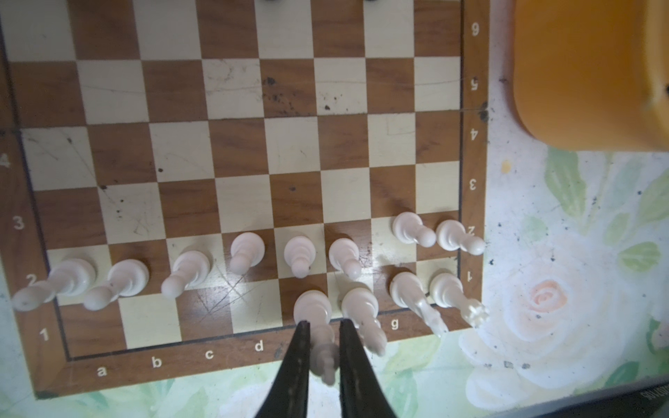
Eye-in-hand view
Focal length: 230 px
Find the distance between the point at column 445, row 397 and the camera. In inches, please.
I'd say 6.5 inches.
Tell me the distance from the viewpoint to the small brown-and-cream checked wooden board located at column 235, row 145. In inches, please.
The small brown-and-cream checked wooden board located at column 235, row 145 sits about 4.4 inches away.
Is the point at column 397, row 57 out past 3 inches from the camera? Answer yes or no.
Yes
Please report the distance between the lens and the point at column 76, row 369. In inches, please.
It's 4.5 inches away.
